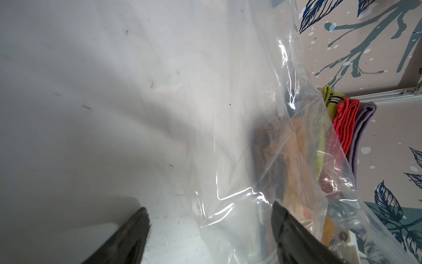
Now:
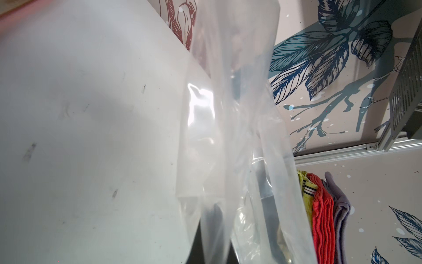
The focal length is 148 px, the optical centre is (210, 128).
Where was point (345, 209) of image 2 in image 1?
[370, 110]
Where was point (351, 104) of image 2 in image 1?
[404, 27]
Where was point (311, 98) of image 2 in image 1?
[359, 14]
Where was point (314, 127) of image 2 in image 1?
[351, 62]
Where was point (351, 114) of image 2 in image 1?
[399, 43]
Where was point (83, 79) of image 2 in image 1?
out of view
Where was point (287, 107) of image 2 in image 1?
[329, 26]
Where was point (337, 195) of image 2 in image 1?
[363, 106]
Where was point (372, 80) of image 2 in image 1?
out of view
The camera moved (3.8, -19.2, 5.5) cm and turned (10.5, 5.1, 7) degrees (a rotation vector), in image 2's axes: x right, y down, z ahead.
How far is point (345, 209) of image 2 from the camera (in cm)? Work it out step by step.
Same point in image 1: (370, 110)
Lens distortion: small, but non-square pixels can throw off triangulation
Depth by eye ≈ 34.6 cm
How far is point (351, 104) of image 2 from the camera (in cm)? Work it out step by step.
Same point in image 1: (404, 27)
Lens distortion: small, but non-square pixels can throw off triangulation
Depth by eye ≈ 50.4 cm
